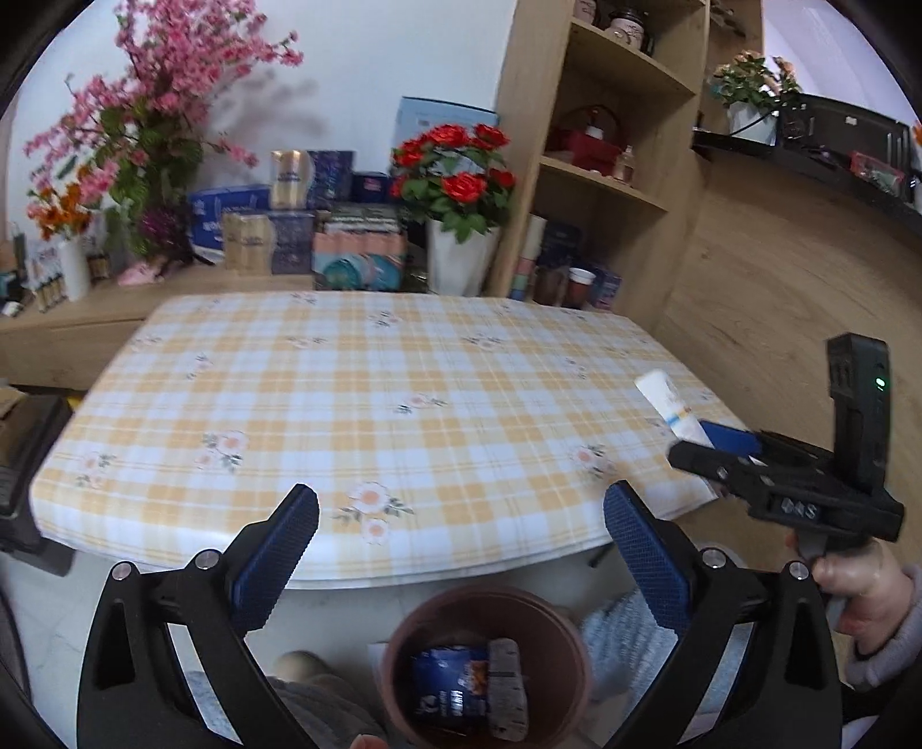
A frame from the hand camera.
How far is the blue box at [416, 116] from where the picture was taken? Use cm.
about 75.1 cm
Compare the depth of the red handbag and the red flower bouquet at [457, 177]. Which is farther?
the red handbag
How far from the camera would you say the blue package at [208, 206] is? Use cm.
about 72.9 cm
